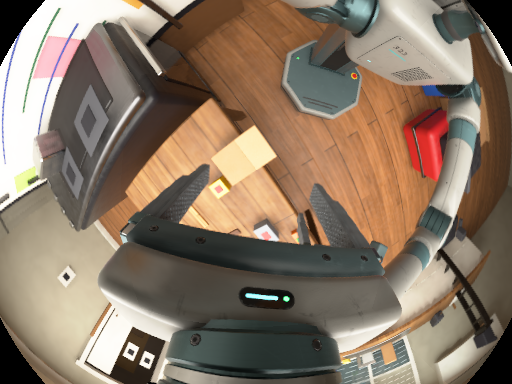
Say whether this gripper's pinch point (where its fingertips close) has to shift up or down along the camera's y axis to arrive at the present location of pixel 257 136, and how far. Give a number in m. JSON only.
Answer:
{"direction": "up", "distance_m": 0.157}

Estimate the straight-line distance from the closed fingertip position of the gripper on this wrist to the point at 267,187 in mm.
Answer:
473

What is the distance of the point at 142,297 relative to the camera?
0.039 meters

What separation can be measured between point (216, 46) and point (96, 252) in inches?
125.86

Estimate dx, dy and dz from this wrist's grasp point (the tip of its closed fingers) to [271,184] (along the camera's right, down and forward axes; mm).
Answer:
(54, -18, 464)

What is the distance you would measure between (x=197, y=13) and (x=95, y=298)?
3454 millimetres

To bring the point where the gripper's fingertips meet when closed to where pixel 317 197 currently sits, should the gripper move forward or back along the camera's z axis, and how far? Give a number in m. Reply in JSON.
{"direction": "back", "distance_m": 0.023}

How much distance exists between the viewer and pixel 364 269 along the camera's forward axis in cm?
6.6

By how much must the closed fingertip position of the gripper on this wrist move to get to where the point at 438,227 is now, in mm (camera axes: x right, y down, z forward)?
(430, 97, 28)

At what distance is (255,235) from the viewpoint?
2.572ft

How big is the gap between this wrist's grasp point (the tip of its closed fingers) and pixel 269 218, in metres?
0.548

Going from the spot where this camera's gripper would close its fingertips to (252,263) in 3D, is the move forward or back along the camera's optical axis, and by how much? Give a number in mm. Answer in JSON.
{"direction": "back", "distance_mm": 144}

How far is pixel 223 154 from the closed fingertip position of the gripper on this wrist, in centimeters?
36.3

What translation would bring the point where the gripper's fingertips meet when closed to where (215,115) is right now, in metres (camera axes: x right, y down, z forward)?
(-0.155, -0.270, 0.369)

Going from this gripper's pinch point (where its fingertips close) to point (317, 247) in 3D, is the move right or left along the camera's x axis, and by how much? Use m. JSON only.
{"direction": "right", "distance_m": 0.024}

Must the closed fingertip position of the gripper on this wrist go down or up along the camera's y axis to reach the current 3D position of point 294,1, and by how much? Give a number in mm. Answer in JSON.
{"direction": "up", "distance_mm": 292}

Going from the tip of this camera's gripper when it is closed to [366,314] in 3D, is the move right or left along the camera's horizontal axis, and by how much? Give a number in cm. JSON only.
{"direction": "right", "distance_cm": 3.5}

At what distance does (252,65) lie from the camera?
1.100 m

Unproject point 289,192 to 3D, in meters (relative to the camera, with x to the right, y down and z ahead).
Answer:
(0.301, 0.004, 1.525)

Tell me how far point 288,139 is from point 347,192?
75.5cm
